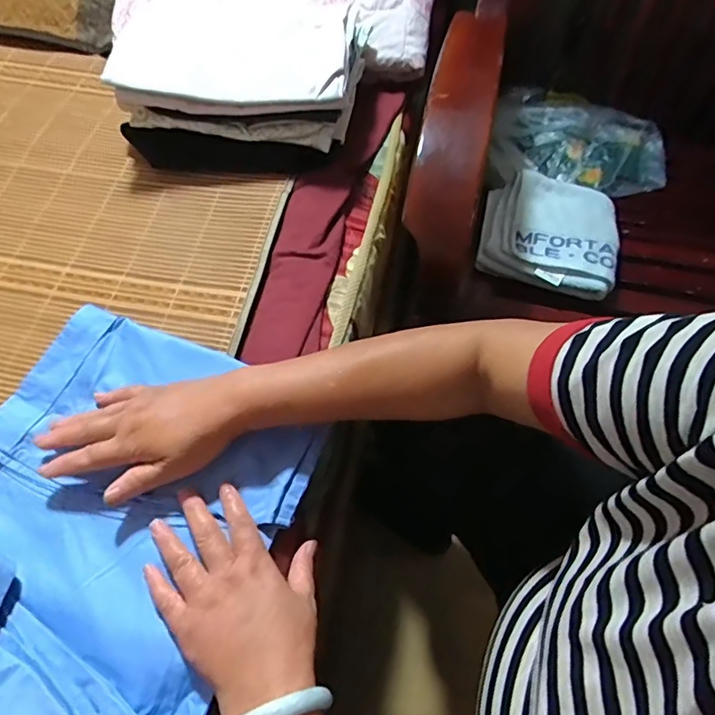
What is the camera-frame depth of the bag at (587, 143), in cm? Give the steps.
Opposite edges: (489, 140), (665, 154)
True size across the view ≈ 29.0 cm
Size in pixels = √((665 - 489)² + (154 - 140)²) = 177 px
Focal length ≈ 530 px
Depth = focal length · true size / size in pixels = 530 · 29.0 / 177 = 86.8 cm
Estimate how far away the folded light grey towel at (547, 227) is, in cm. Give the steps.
Opposite edges: (484, 214), (618, 251)
True size across the view ≈ 19.7 cm
Size in pixels = √((618 - 484)² + (251 - 214)²) = 139 px
Depth = focal length · true size / size in pixels = 530 · 19.7 / 139 = 75.1 cm
